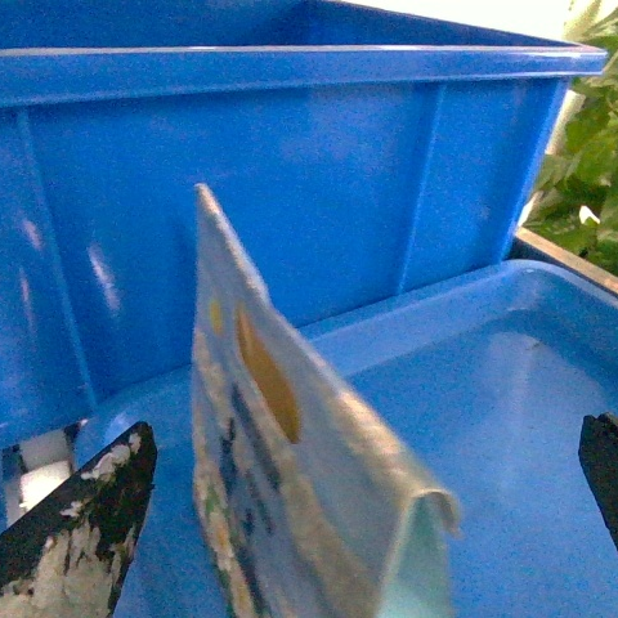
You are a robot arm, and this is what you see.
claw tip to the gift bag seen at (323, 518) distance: 0.020 m
